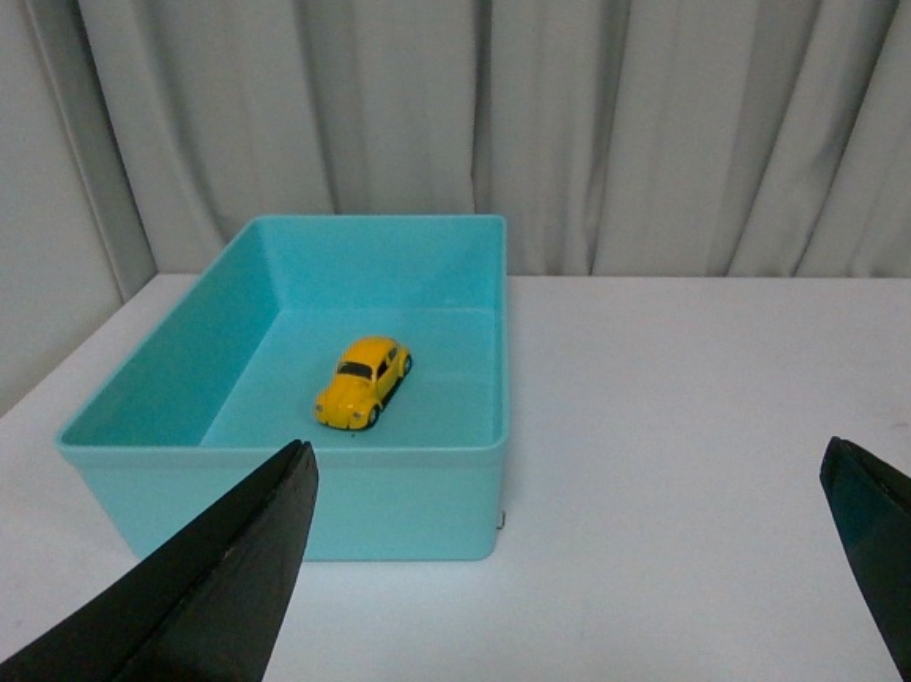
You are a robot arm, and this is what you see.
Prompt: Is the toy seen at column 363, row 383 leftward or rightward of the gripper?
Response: left

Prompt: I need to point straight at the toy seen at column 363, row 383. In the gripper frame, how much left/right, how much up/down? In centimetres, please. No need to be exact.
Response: 11 centimetres to the left, then 20 centimetres down

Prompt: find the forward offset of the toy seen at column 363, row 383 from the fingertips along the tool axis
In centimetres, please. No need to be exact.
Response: 29 centimetres

